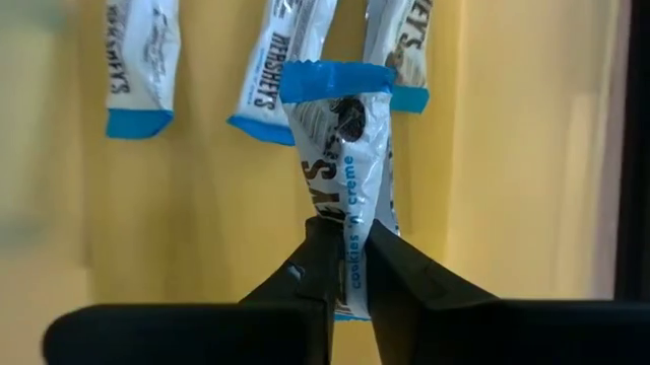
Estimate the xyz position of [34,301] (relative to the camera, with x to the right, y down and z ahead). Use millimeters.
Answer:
(-120, 51, 137)

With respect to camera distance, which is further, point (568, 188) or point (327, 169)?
point (568, 188)

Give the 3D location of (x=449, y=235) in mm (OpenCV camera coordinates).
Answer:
(66, 28, 171)

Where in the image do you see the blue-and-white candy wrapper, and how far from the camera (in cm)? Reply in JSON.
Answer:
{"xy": [340, 161], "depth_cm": 8.1}

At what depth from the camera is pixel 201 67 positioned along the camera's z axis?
0.464 feet

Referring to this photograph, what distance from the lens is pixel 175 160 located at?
143mm

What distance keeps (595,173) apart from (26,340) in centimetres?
28.9

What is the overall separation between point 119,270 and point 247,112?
8.9cm

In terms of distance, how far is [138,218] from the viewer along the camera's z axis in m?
0.142

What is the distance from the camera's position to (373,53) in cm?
13.7

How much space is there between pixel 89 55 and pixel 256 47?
6.8 centimetres

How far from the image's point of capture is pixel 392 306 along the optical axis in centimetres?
7.4

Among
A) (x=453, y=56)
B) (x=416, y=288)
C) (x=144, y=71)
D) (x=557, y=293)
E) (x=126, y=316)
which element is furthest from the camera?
(x=557, y=293)

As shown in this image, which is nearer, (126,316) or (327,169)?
(126,316)

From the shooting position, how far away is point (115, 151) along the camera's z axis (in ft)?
0.453

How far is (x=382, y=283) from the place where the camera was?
0.080 m

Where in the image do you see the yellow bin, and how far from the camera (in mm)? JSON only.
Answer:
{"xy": [509, 152], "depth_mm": 171}

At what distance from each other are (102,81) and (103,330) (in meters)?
0.134

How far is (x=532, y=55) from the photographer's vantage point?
169 millimetres
